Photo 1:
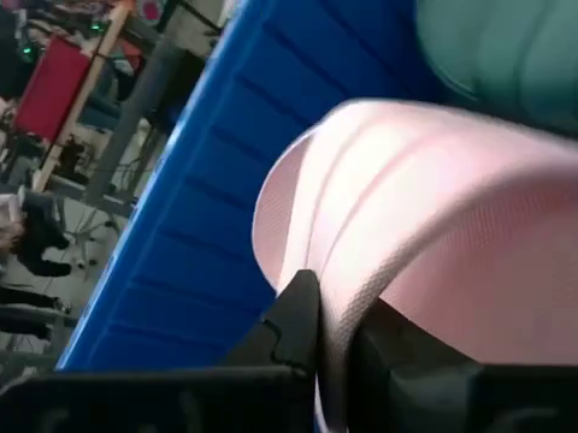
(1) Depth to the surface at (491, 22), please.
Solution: 0.199 m
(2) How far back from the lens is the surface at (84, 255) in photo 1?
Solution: 3.411 m
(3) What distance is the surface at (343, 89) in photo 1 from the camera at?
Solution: 0.246 m
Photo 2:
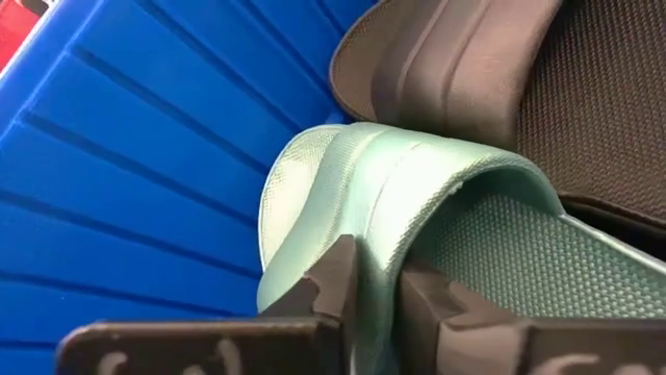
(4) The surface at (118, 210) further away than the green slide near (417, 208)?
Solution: yes
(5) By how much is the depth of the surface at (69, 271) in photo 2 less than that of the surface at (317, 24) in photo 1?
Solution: 0.076 m
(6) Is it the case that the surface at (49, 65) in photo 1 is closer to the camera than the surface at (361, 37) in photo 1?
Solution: no
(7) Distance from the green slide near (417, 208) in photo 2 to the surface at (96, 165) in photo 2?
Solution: 0.136 m
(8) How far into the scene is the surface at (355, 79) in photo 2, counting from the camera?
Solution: 0.183 m
